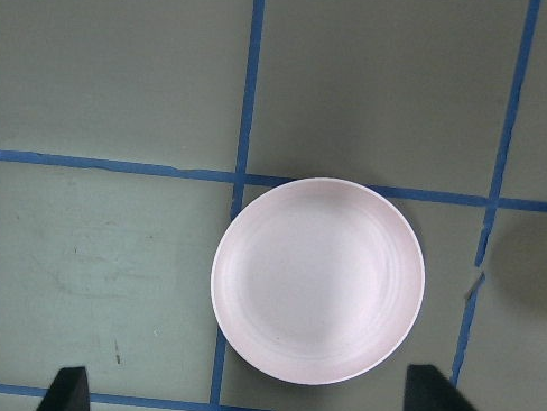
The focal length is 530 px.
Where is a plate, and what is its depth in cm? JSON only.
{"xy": [318, 270], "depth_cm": 50.4}
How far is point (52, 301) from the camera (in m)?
0.519
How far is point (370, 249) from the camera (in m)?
0.498
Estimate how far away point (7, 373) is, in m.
0.536
